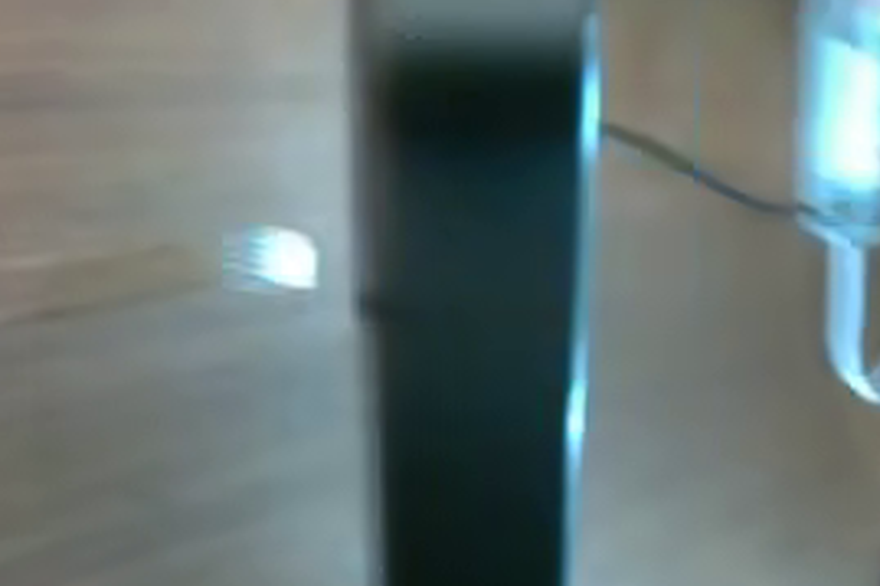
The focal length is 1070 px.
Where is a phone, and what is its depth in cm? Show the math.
Location: (482, 322)
Opposite edges: (371, 363), (587, 363)
Apparent size = 587 − 371 = 216 px
Actual size ≈ 1.0 cm
Depth = focal length × actual size / apparent size = 1070 × 1.0 / 216 = 5.0 cm
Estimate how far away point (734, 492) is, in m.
0.55
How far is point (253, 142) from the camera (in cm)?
32.2
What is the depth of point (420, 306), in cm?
5.0
